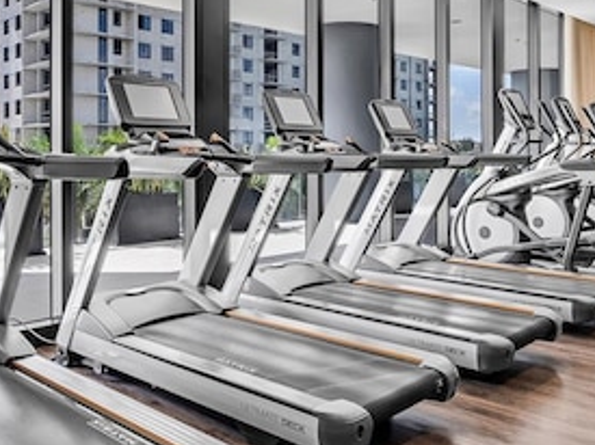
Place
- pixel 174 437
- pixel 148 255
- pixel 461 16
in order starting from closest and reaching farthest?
pixel 174 437, pixel 148 255, pixel 461 16

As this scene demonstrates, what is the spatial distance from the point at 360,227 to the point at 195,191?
1.17 meters

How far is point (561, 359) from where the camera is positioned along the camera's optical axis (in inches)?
147

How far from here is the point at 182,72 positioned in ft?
15.1

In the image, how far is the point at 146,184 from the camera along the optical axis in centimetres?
546

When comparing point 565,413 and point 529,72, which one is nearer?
point 565,413

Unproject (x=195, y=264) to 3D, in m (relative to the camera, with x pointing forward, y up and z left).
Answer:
(4.03, -0.23, 0.59)

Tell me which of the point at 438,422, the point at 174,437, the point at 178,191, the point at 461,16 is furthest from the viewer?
the point at 461,16

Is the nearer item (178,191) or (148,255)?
(178,191)

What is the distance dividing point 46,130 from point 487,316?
106 inches

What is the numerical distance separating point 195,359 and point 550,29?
26.7 feet

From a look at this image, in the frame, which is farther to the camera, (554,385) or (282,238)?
(282,238)

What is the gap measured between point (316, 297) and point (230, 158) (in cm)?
125

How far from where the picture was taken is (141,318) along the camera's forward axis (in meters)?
3.44

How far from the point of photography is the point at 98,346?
10.8 feet

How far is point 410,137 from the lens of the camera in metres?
4.77

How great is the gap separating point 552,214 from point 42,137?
174 inches

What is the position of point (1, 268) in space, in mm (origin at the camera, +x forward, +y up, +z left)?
(3116, -201, 1339)

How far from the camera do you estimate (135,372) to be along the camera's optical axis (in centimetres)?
307

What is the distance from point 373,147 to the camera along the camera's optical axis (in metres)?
7.73

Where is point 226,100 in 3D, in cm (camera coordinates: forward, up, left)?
(471, 86, 50)

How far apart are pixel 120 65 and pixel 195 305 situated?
1823mm

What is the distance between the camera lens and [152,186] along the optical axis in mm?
5559
